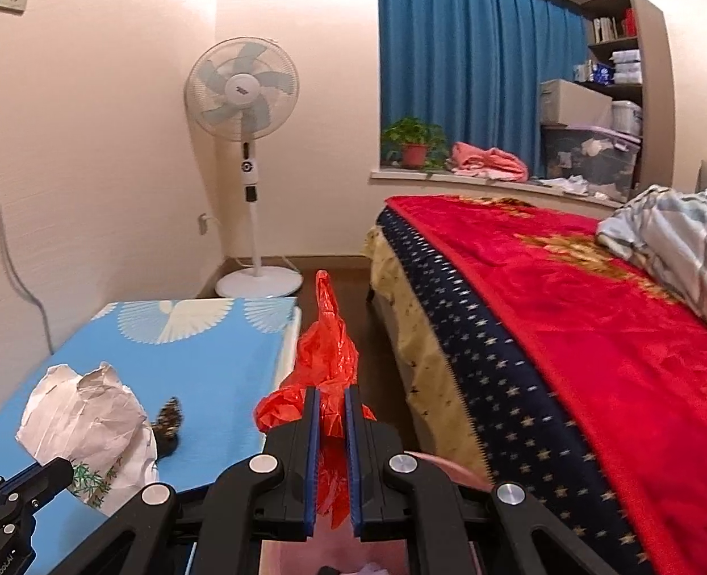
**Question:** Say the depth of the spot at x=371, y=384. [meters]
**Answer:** 1.01

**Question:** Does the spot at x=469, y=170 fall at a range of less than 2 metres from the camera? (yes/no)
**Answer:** yes

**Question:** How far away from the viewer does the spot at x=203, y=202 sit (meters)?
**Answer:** 1.36

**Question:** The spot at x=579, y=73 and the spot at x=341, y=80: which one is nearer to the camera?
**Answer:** spot at x=341, y=80

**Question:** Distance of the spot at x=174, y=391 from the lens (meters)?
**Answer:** 0.43

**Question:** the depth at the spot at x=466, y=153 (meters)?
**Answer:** 1.81

